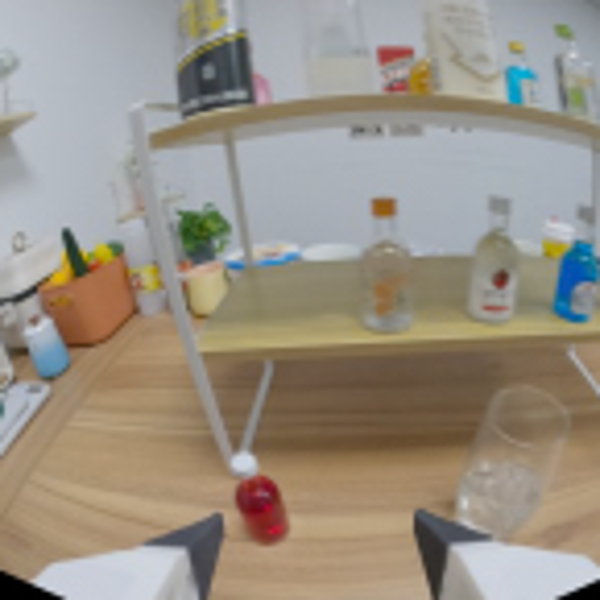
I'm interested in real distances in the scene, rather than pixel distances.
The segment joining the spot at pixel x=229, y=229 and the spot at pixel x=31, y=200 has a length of 32.8 inches.
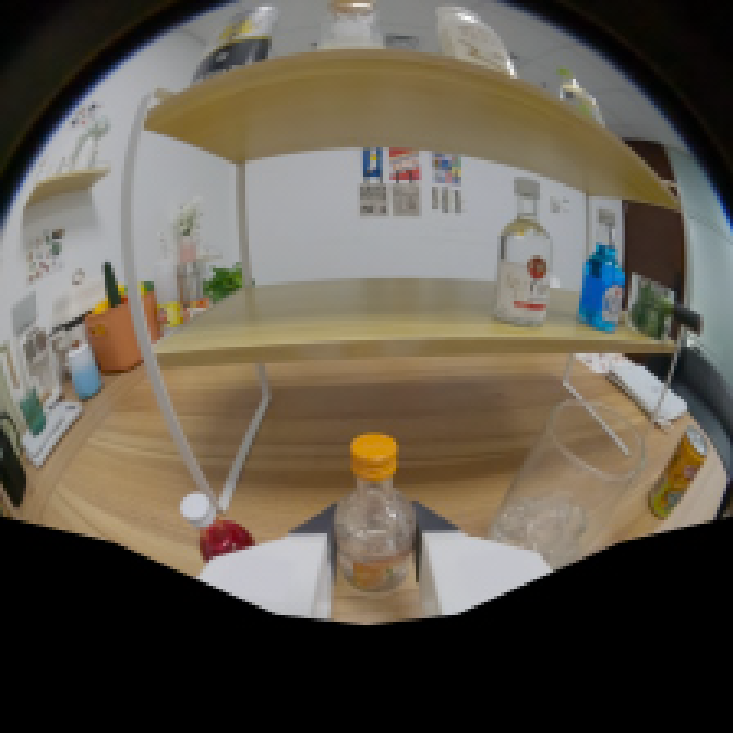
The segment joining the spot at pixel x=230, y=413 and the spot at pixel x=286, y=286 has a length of 7.4 inches.
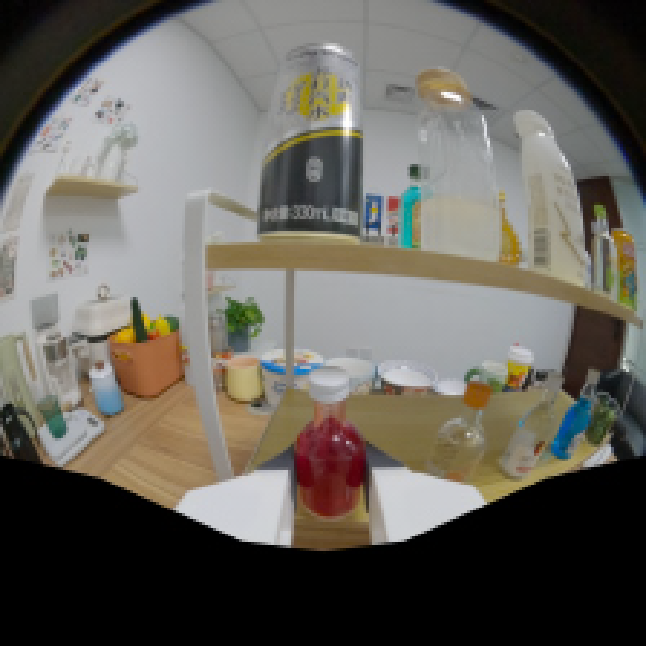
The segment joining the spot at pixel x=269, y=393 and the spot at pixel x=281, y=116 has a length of 20.8 inches.
